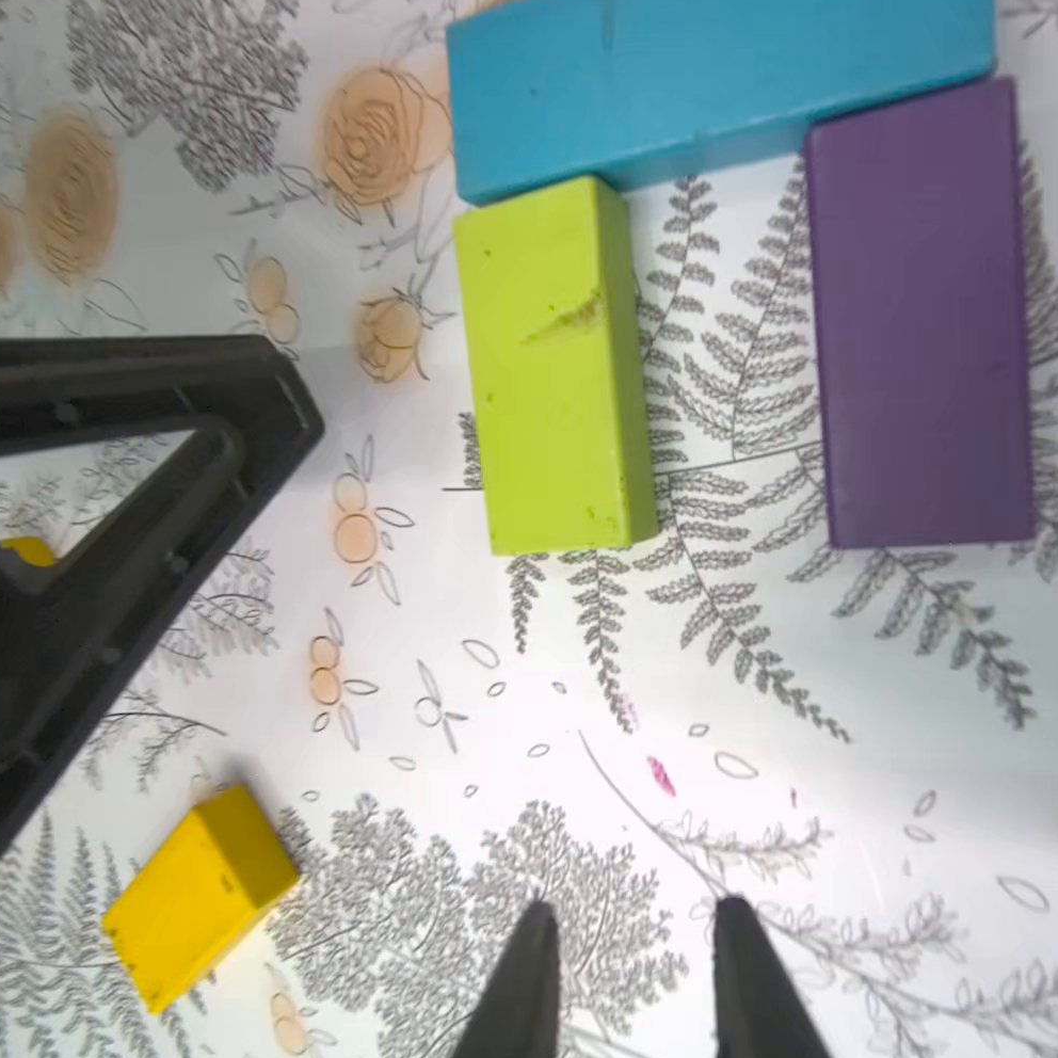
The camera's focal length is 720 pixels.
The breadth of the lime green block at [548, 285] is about 3 centimeters.
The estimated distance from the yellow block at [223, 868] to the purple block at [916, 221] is 20 centimeters.
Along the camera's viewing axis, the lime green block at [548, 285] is 12 centimeters out.
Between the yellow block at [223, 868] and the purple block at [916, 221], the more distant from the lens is the yellow block.
